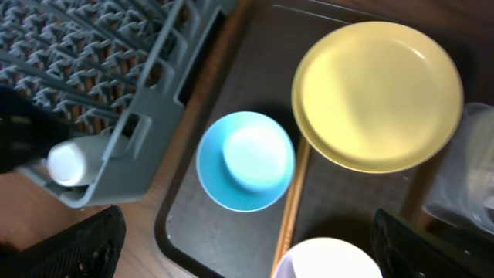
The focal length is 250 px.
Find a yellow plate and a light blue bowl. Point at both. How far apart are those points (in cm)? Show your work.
Yellow plate: at (378, 91), depth: about 31.4 cm
Light blue bowl: at (245, 153), depth: about 34.1 cm
Gap in the image plane: about 18.5 cm
Depth gap = 34.1 - 31.4 = 2.7 cm
Distance = sqrt(gap in the image plane^2 + depth gap^2) = sqrt(18.5^2 + 2.7^2) = 18.7 cm
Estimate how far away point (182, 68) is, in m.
0.338
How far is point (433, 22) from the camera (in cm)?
31.1
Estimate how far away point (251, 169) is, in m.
0.340
